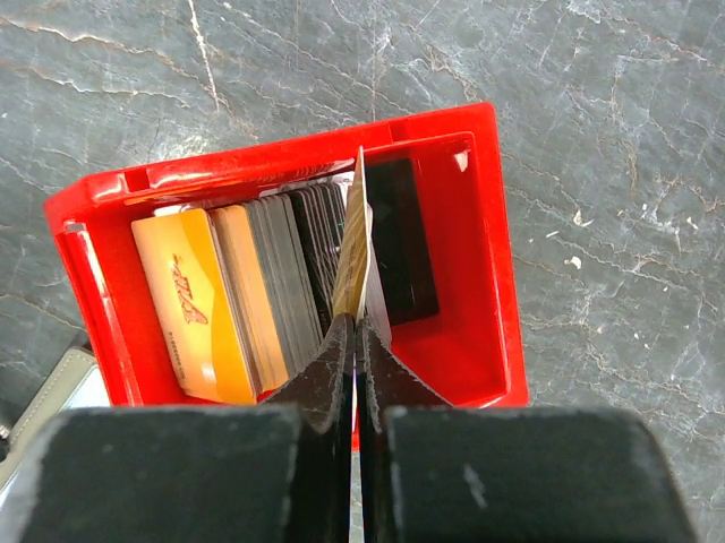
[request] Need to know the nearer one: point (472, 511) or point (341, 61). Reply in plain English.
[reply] Point (472, 511), by the look of it.
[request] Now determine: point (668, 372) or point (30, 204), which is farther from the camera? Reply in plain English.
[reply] The farther one is point (668, 372).
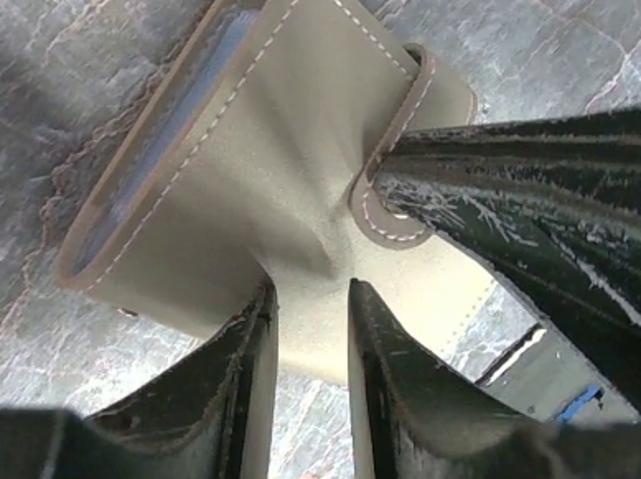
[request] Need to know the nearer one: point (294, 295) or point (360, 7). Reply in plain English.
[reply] Point (360, 7), by the look of it.
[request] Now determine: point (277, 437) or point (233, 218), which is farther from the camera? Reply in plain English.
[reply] The farther one is point (277, 437).
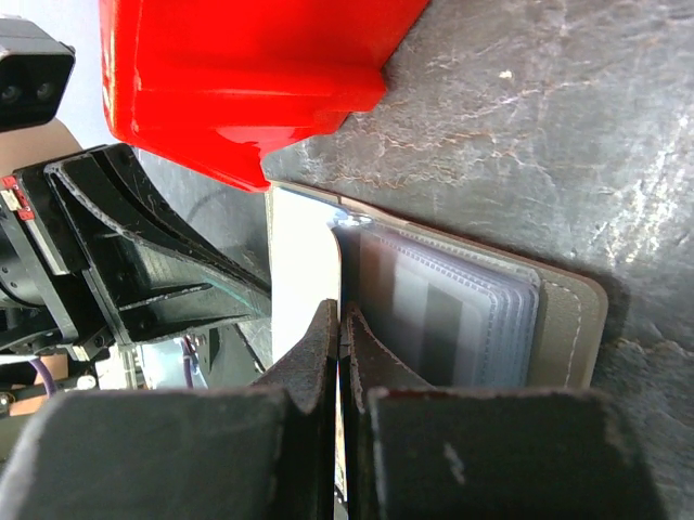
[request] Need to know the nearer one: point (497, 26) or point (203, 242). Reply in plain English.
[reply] Point (497, 26), by the look of it.
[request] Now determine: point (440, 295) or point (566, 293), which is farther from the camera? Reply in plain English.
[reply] The farther one is point (440, 295).
